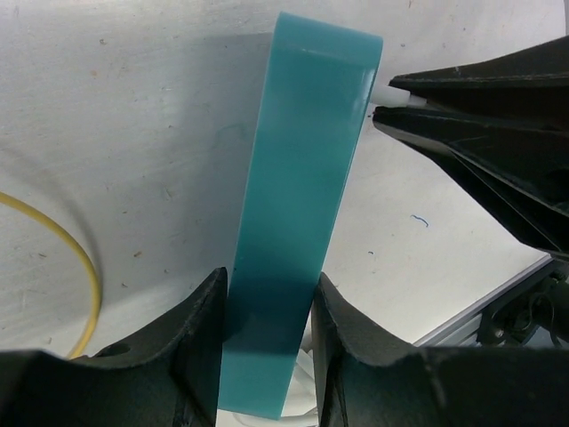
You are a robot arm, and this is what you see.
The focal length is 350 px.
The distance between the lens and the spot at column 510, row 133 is 3.5 inches.
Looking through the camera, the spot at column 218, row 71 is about 5.2 inches away.
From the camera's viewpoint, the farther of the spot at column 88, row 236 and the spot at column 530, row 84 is the spot at column 88, row 236.
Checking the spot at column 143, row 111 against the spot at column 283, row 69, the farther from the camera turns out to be the spot at column 143, row 111.
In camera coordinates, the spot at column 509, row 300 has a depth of 14.0 inches.
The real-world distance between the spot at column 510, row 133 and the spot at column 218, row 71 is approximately 4.0 inches.
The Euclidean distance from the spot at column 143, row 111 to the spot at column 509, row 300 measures 15.1 inches.
